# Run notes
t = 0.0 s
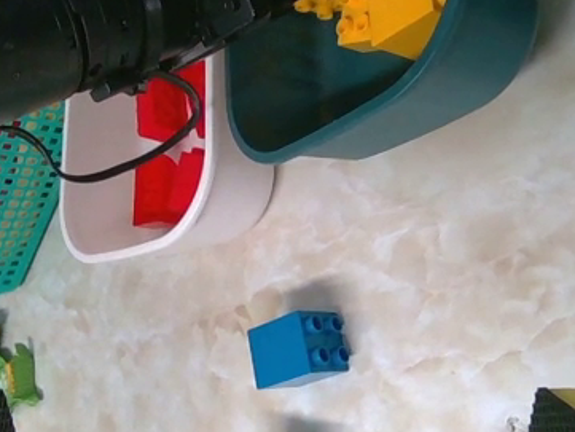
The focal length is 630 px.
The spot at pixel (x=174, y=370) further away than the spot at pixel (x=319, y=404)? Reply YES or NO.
YES.
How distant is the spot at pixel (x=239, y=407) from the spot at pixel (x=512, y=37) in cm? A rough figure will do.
26 cm.
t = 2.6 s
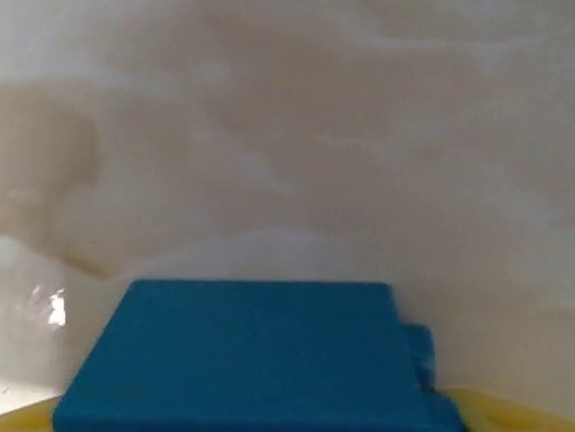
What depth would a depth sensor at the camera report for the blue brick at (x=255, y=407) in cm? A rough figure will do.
7 cm.
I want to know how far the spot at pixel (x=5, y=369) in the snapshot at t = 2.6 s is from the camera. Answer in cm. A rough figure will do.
10 cm.
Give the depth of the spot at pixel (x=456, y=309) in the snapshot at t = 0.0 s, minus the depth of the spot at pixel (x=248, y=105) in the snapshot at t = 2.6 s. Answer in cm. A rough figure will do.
21 cm.
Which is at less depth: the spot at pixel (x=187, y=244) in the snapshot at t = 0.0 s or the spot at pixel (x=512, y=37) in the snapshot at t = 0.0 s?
The spot at pixel (x=512, y=37) in the snapshot at t = 0.0 s.
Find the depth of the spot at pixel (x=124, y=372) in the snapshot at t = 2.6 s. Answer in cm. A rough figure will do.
7 cm.
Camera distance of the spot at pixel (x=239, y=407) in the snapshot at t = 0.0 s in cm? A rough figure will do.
38 cm.
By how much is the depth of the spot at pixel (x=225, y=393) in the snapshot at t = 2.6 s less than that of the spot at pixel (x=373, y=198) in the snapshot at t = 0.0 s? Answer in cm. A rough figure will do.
27 cm.
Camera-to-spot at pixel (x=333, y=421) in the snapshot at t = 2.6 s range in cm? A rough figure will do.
7 cm.
